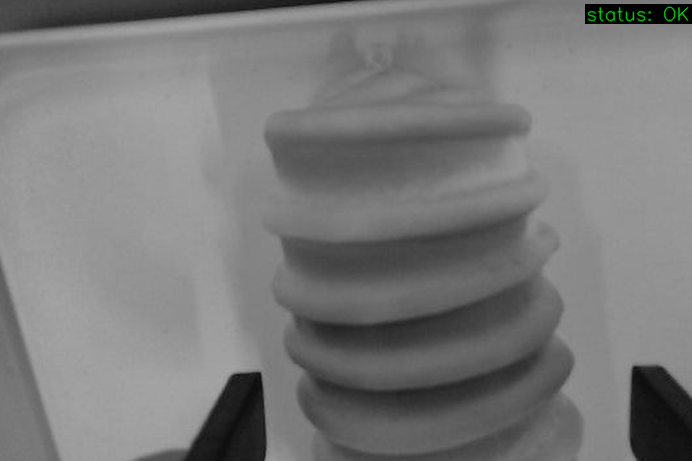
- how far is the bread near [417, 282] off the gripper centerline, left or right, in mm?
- Left 8 millimetres.
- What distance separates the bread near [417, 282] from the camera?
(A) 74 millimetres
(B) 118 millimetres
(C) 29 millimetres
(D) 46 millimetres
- (B)
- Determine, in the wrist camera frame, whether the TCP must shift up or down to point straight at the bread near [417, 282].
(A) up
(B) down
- (A)
